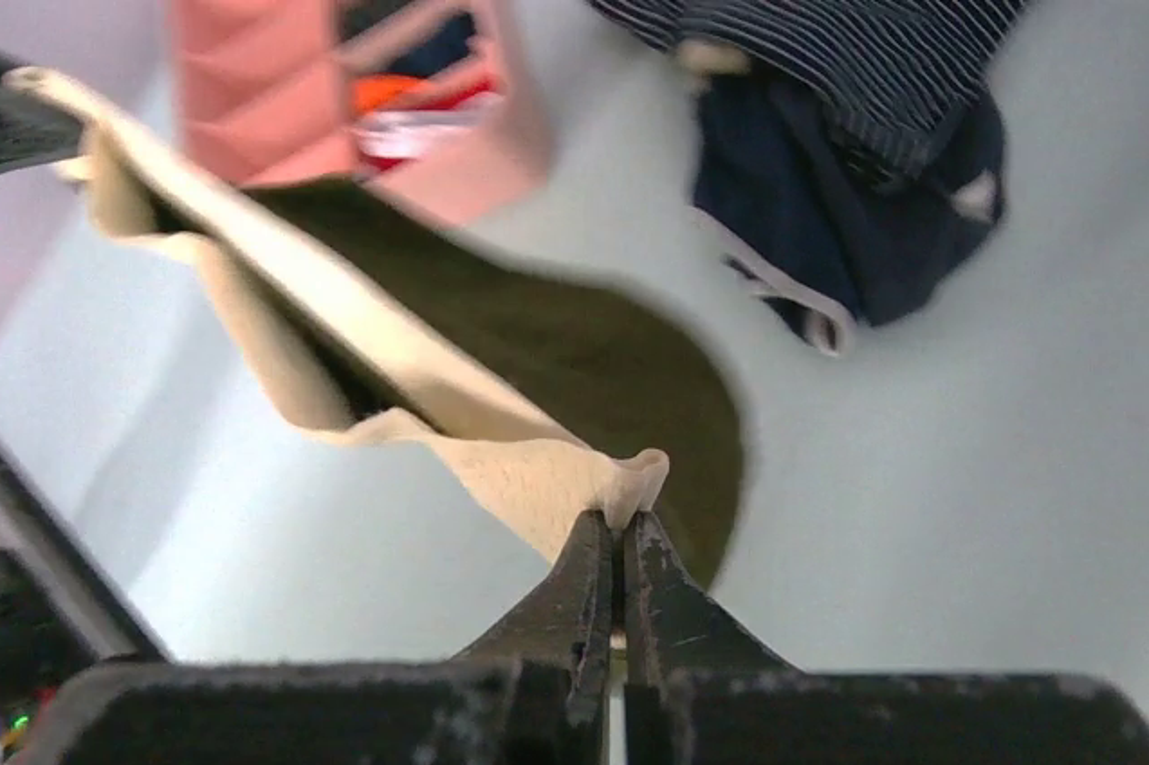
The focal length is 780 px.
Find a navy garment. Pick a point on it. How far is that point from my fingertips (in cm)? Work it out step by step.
Where the fingertips would meet: at (622, 526), depth ≈ 14.9 cm
Navy garment: at (845, 251), depth ≈ 39.3 cm
Forward = object depth - fingertip depth = 39.3 - 14.9 = 24.4 cm
Right of the fingertips ≈ 11.2 cm
Down from the fingertips ≈ -11.1 cm
Distance = sqrt(forward^2 + right^2 + down^2) = sqrt(24.4^2 + 11.2^2 + (-11.1)^2) = 29.1 cm
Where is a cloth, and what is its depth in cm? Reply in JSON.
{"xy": [430, 347], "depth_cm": 15.1}
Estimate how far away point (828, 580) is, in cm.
39.7
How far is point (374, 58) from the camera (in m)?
0.503
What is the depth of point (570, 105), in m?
0.506
